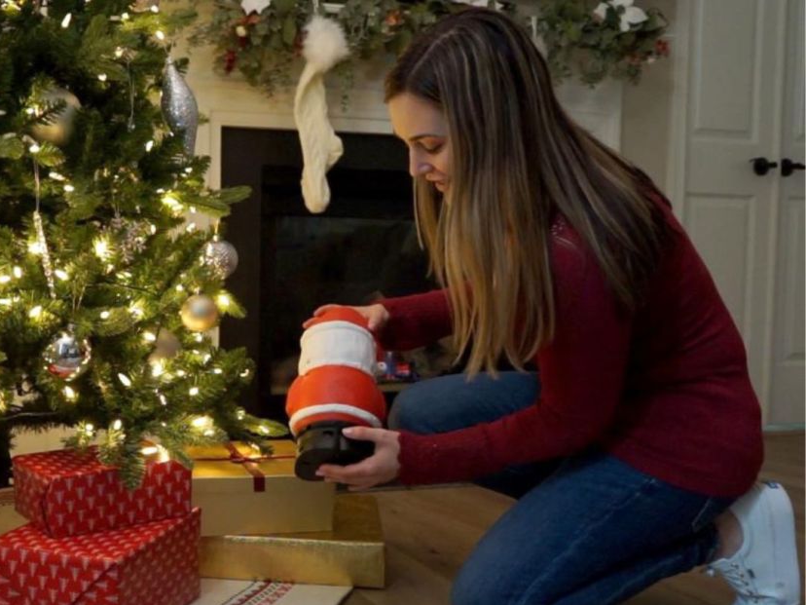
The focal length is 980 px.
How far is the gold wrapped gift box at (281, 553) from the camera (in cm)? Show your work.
Edge pixels: (200, 541), (385, 541)
Actual size ≈ 28.7 cm
Size in the image = 385 - 200 = 185 px
Depth = focal length * actual size / size in the image = 980 * 28.7 / 185 = 152.0 cm
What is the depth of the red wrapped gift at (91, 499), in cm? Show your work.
Edge pixels: (14, 497), (191, 485)
Actual size ≈ 24.5 cm
Size in the image = sqrt((191 - 14)^2 + (497 - 485)^2) = 177 px
Depth = focal length * actual size / size in the image = 980 * 24.5 / 177 = 135.6 cm
